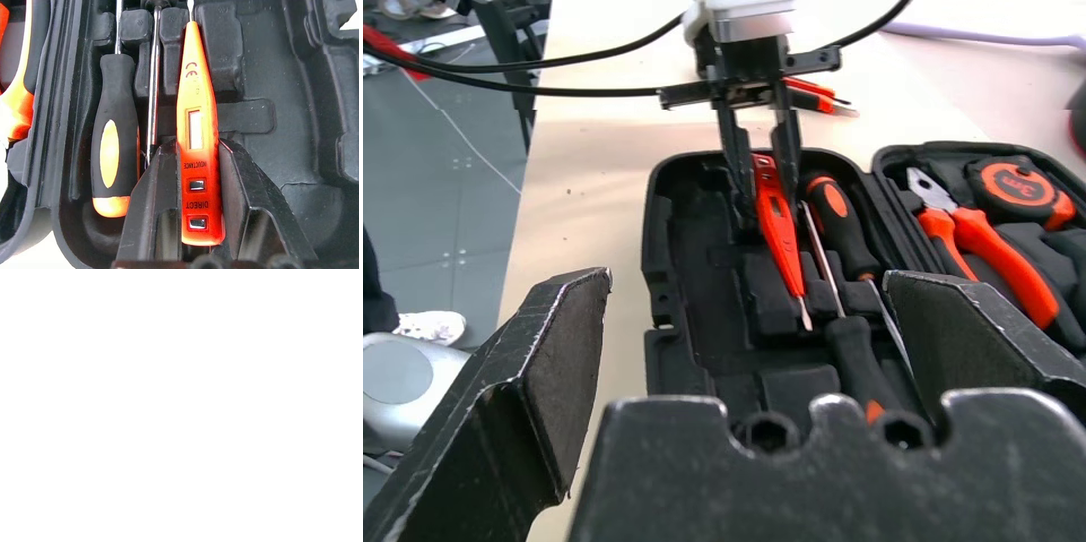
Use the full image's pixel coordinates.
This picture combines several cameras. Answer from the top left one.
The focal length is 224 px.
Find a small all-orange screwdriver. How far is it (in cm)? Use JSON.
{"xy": [196, 134], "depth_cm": 9.4}
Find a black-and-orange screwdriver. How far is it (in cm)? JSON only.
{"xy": [111, 151], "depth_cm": 10.5}
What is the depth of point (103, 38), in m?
0.125
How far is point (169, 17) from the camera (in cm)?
11.7
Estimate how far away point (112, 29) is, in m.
0.126
